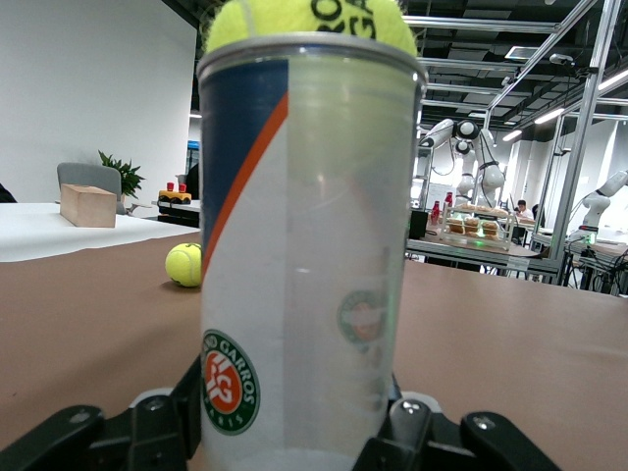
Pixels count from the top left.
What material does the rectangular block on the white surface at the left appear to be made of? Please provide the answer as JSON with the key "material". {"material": "wood"}
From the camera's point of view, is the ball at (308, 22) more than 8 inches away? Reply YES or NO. NO.
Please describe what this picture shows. A gripper is positioned around a transparent tennis ball container with a ball at its top, on a brown surface in a workspace with robotic arms in the background.
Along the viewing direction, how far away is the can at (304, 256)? 3.8 inches.
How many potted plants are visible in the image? One potted plant
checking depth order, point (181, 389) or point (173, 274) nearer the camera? Point (181, 389).
